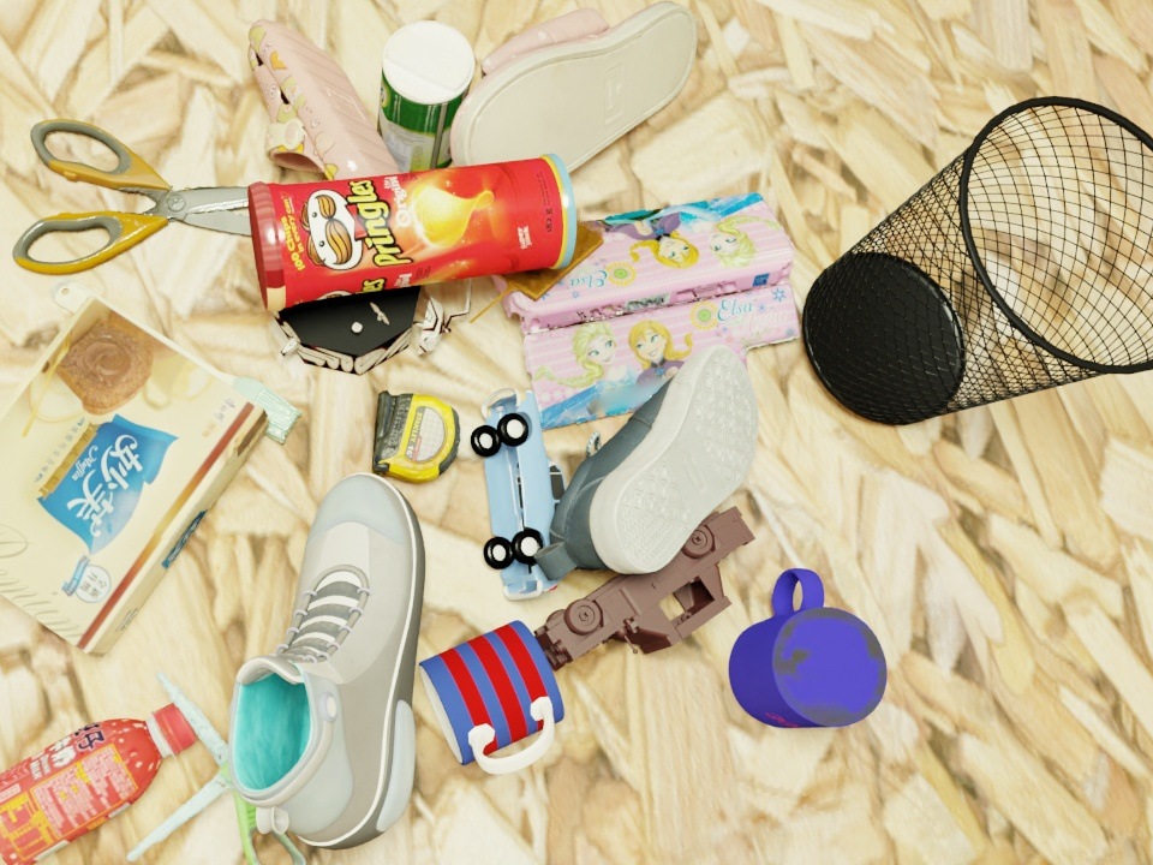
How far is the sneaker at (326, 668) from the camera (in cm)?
69.8
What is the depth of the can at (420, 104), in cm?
84.4
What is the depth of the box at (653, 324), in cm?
85.2
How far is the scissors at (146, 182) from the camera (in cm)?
86.4
